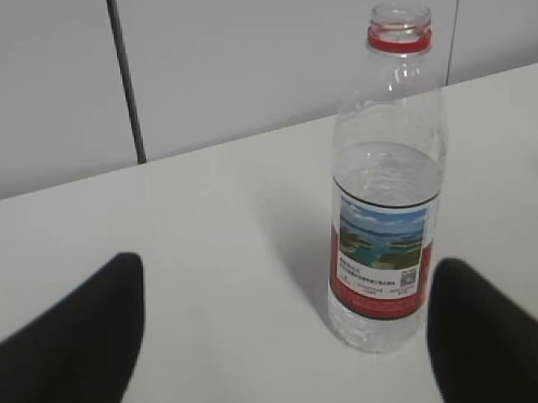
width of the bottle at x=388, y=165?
Around 5.8 cm
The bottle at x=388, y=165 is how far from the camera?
Around 27.7 cm
